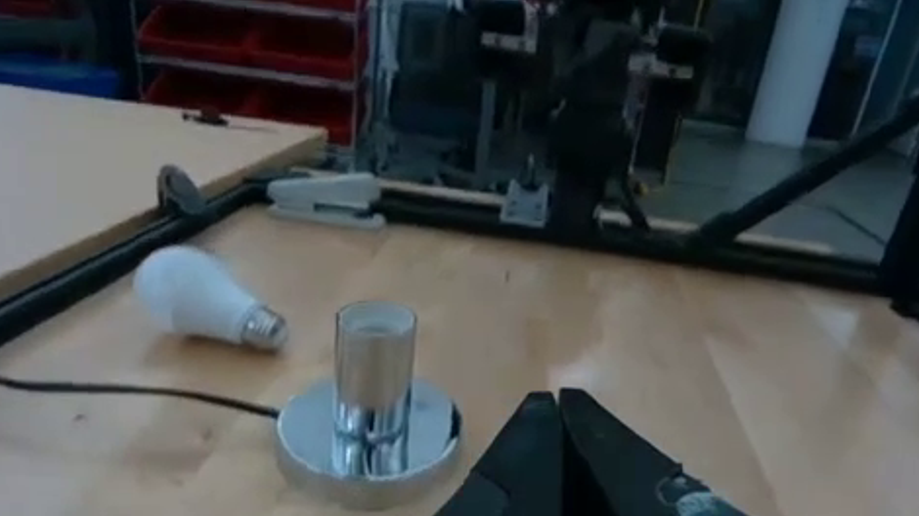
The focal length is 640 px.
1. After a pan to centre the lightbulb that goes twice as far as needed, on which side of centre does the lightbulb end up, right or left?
right
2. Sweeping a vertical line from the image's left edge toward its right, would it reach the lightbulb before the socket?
yes
